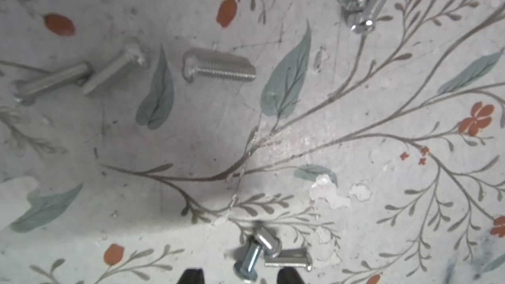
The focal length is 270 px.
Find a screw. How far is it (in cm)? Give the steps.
Pixel: (29, 90)
Edge pixels: (12, 95), (92, 72)
Size in the image = √((92 − 12)² + (95 − 72)²) = 83 px
Real size ≈ 2.5 cm
Depth = focal length × real size / size in the image = 270 × 2.5 / 83 = 8.1 cm
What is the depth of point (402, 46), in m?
0.099
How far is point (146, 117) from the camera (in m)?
0.092
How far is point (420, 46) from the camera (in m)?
0.100
